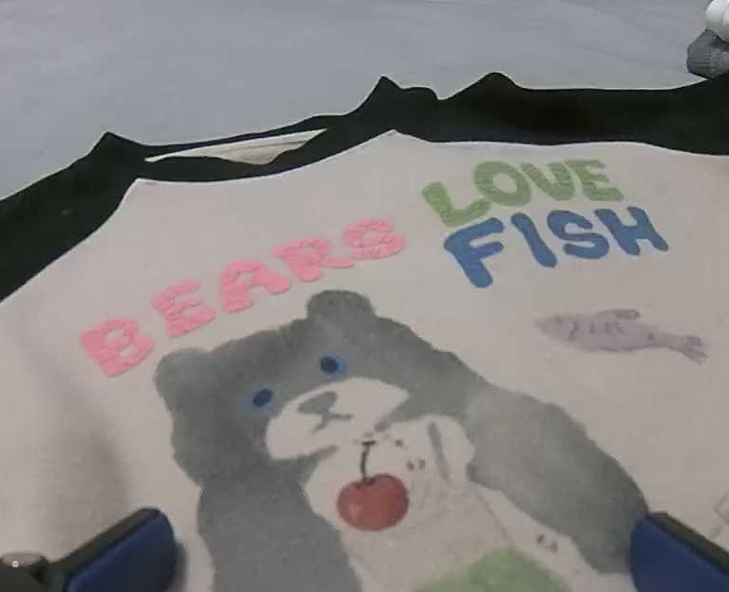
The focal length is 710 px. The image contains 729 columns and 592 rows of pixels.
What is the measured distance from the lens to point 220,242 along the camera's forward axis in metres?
0.24

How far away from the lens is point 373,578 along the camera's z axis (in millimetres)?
134

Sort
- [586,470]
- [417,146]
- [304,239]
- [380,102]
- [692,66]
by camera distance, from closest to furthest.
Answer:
[586,470], [304,239], [417,146], [380,102], [692,66]

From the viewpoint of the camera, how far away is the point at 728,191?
0.26 meters

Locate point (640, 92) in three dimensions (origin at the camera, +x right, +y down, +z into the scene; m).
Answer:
(0.133, -0.102, 0.318)

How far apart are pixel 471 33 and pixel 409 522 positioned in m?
0.48

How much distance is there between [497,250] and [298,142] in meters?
0.14

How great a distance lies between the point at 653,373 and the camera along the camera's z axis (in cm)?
18.0

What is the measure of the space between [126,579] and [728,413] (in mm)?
150

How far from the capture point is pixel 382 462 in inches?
6.25

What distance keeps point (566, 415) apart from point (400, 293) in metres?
0.07

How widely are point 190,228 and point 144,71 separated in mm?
280

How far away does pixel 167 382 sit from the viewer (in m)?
0.18

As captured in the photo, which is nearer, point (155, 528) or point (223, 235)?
point (155, 528)

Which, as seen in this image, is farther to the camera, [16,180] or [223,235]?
[16,180]

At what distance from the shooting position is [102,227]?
0.854ft

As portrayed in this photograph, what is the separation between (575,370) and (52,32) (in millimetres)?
688

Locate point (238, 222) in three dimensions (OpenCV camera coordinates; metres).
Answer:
(-0.046, -0.027, 0.255)

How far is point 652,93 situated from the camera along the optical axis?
315mm

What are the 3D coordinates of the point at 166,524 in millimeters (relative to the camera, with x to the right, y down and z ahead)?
(-41, 46, 137)

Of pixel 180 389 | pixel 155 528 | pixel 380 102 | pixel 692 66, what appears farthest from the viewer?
pixel 692 66

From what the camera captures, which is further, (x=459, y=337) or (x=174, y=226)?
(x=174, y=226)

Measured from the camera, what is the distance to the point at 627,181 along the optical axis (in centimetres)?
25.6
